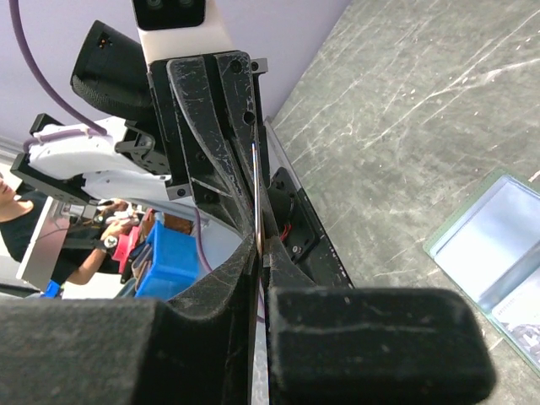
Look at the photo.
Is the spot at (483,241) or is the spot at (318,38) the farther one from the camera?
the spot at (318,38)

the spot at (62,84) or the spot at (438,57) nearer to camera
the spot at (438,57)

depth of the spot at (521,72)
about 12.2 in

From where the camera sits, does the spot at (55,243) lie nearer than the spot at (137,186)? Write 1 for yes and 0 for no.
0

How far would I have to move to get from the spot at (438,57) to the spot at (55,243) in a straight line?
about 40.5 in

